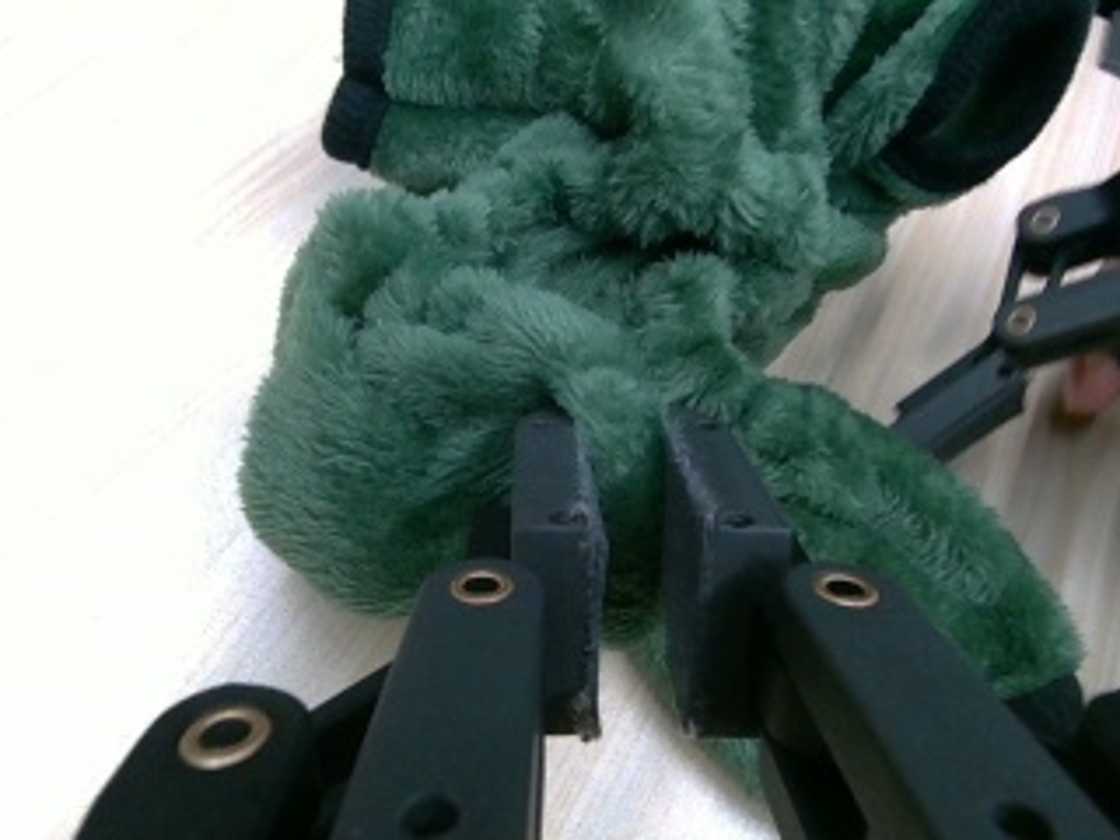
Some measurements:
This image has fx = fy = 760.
In reality, the dark ribbed cuff at (x=362, y=103) is 1.2 centimetres wide.
Measured in 3D, the distance from the dark ribbed cuff at (x=362, y=103) to the green plush toy at (x=659, y=159) is 6.9 centimetres.
The scene depth at the dark ribbed cuff at (x=362, y=103) is 15.9 centimetres.
